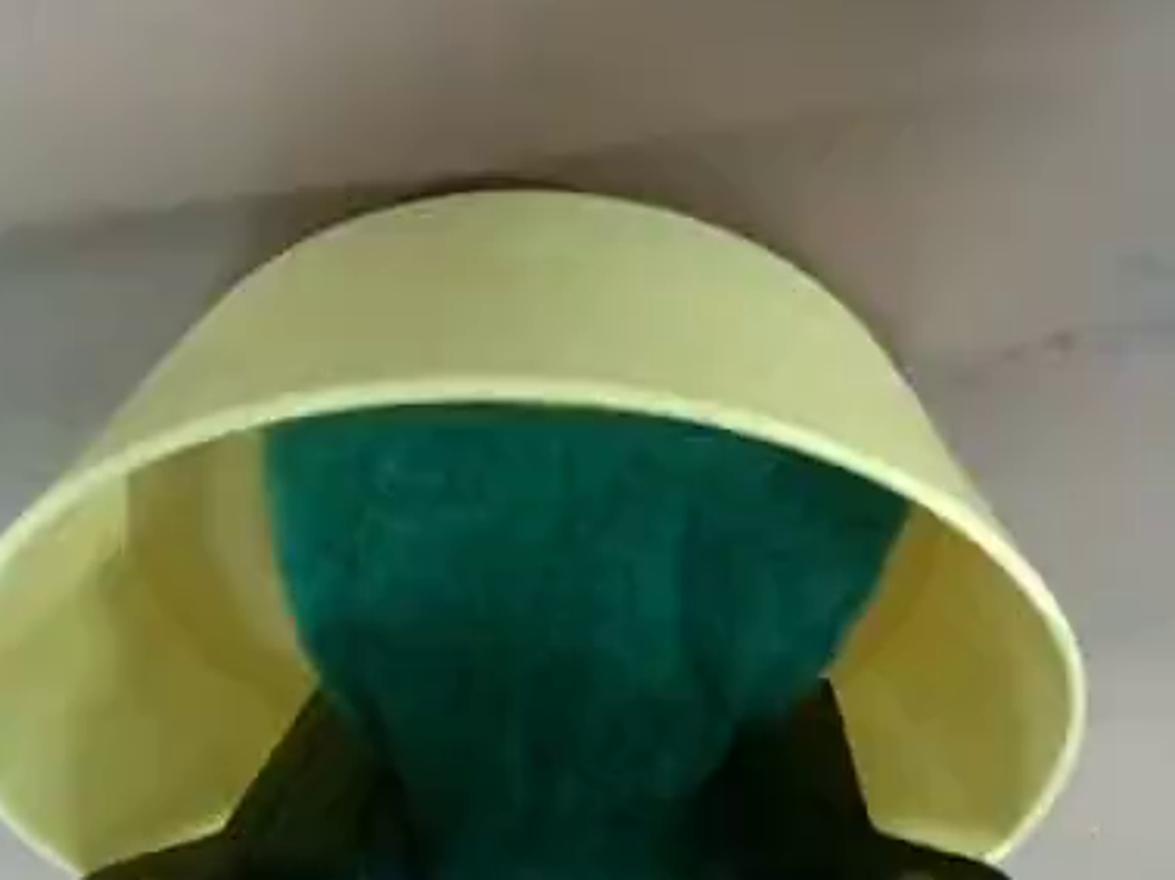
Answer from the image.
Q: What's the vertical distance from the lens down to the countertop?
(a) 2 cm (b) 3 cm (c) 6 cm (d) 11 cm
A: d
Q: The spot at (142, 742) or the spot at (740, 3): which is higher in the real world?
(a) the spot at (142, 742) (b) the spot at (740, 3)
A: a
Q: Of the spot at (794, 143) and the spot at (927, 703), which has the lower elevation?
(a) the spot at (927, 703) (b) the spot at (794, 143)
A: b
